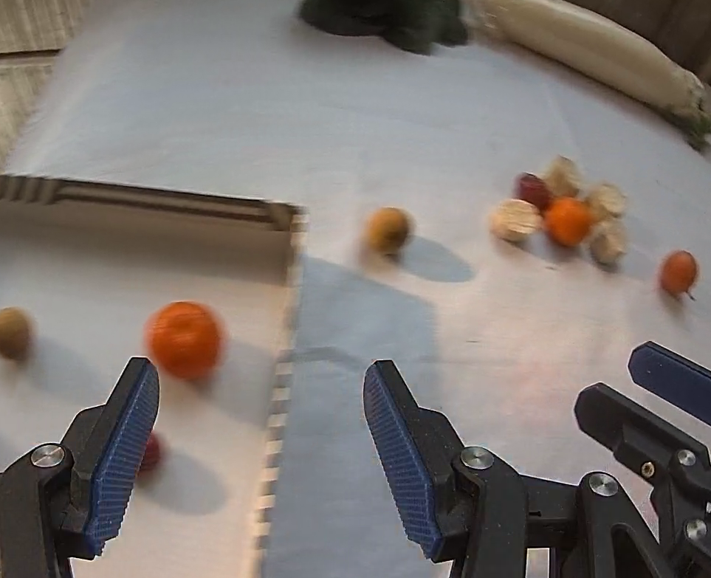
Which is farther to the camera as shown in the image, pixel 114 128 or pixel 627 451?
pixel 114 128

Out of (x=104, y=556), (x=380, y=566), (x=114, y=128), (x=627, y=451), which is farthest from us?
(x=114, y=128)

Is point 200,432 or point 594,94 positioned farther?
point 594,94

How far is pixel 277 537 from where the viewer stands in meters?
0.17

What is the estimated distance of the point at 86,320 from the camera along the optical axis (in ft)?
0.63

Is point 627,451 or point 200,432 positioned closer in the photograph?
point 627,451

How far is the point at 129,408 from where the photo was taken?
0.295 feet

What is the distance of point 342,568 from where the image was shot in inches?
6.70

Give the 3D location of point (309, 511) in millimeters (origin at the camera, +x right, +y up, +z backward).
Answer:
(-16, -96, -179)

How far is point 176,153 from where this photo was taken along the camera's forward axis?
253mm

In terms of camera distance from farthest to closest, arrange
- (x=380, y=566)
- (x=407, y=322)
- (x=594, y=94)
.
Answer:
(x=594, y=94), (x=407, y=322), (x=380, y=566)

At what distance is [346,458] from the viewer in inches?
7.64

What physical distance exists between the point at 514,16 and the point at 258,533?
463 mm

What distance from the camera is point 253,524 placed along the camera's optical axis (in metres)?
0.17

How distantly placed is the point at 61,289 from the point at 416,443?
195 mm

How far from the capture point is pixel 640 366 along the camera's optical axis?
163 mm

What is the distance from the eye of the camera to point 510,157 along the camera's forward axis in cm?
31.4

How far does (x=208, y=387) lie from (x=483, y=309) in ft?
0.49

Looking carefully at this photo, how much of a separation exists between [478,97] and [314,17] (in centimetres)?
16.1

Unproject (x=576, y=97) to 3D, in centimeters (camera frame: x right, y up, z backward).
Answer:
(22.7, 17.9, -38.4)

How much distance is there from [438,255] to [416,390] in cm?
8.1

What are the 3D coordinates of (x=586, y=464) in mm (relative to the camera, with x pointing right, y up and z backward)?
(132, -96, -216)

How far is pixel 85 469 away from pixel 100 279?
162 mm
